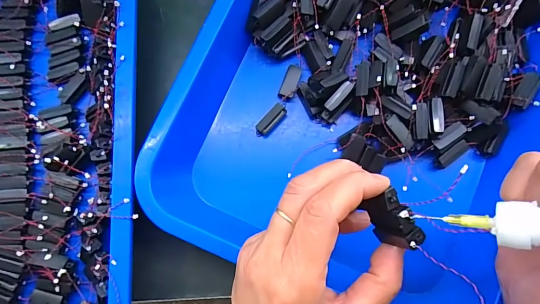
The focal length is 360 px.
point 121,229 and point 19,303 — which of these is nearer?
point 121,229

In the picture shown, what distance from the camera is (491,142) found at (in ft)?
0.922

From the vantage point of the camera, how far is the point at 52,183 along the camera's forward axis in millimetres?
283

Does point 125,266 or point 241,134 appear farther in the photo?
point 241,134

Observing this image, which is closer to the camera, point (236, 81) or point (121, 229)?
point (121, 229)

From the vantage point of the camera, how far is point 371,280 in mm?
196

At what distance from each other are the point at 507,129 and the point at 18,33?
408mm

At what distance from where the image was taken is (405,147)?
26.6 centimetres

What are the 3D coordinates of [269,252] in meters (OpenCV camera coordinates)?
(0.000, 0.052, 0.183)

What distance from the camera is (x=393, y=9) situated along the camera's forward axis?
29.2 centimetres

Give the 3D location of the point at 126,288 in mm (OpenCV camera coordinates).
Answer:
(-96, 92, 239)

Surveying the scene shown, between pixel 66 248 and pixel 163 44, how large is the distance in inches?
7.30

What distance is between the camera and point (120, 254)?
0.241m

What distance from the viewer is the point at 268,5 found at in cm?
28.4

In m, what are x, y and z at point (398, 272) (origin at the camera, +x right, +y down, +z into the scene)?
(0.070, 0.066, 0.195)

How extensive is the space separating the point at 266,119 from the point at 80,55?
16.9 centimetres

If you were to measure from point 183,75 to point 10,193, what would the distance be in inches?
6.55

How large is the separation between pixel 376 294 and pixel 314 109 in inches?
5.85

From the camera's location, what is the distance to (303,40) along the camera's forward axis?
29.6cm

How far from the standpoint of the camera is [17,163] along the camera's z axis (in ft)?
0.938

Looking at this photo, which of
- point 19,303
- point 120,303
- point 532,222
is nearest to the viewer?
point 532,222

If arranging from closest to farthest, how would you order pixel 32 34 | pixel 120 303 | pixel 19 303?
pixel 120 303
pixel 19 303
pixel 32 34

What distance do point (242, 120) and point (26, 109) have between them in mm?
178
